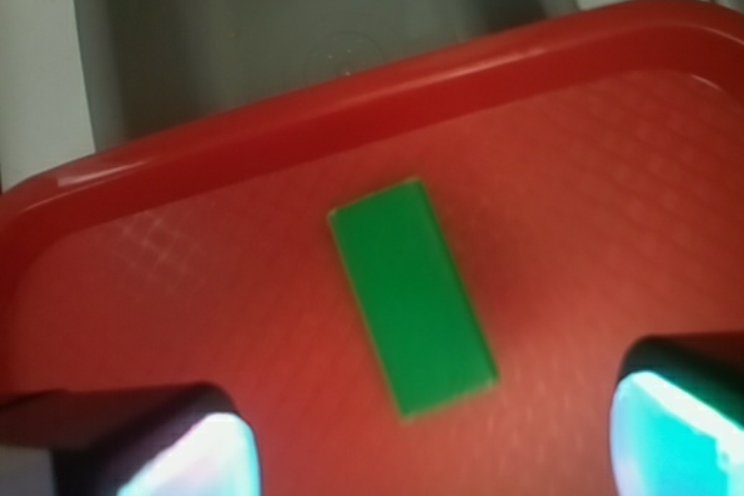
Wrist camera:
Judging from the image, the green block at (424, 329) is about 6 centimetres long.
The breadth of the green block at (424, 329) is about 3 centimetres.
A straight line from the green block at (424, 329) to the red tray at (640, 166) would be 8 centimetres long.
The green block at (424, 329) lies at roughly 13 centimetres from the camera.
